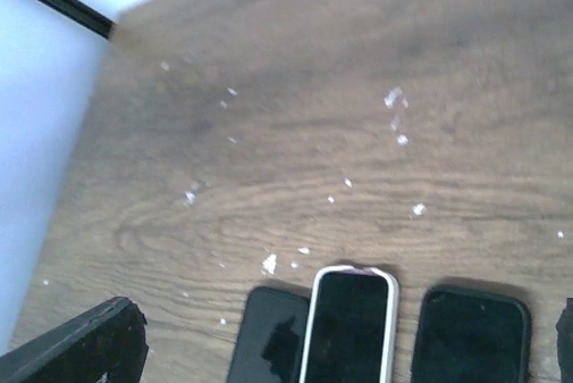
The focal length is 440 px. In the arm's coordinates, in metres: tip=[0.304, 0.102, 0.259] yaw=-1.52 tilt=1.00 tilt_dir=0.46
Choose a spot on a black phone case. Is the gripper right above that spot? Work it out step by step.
Black phone case: pixel (443, 288)
Spot straight below the gripper: (551, 359)
Error right in the picture ≈ -0.064 m
Error up in the picture ≈ 0.049 m
Picture right, in the arm's axes = (cos(yaw), sin(yaw)) = (cos(-1.52), sin(-1.52)) = (0.051, -0.999)
Picture up, in the arm's axes = (-sin(yaw), cos(yaw)) = (0.999, 0.051)
Move = error right × picture right + error up × picture up = -0.064 × (0.051, -0.999) + 0.049 × (0.999, 0.051) = (0.046, 0.066) m
Goal = tip + move = (0.304, 0.102) + (0.046, 0.066) = (0.350, 0.168) m
Distance to move = √(0.046² + 0.066²) = 0.080 m
Lined up (within 0.02 m)? 0.080 ≥ 0.02, so no
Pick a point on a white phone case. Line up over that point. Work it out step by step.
White phone case: pixel (393, 296)
Spot straight below the gripper: (551, 359)
Error right in the picture ≈ -0.103 m
Error up in the picture ≈ 0.046 m
Picture right, in the arm's axes = (cos(yaw), sin(yaw)) = (cos(-1.52), sin(-1.52)) = (0.051, -0.999)
Picture up, in the arm's axes = (-sin(yaw), cos(yaw)) = (0.999, 0.051)
Move = error right × picture right + error up × picture up = -0.103 × (0.051, -0.999) + 0.046 × (0.999, 0.051) = (0.041, 0.105) m
Goal = tip + move = (0.304, 0.102) + (0.041, 0.105) = (0.345, 0.207) m
Distance to move = √(0.041² + 0.105²) = 0.113 m
Lined up before moving (within 0.02 m)? 0.113 ≥ 0.02, so no
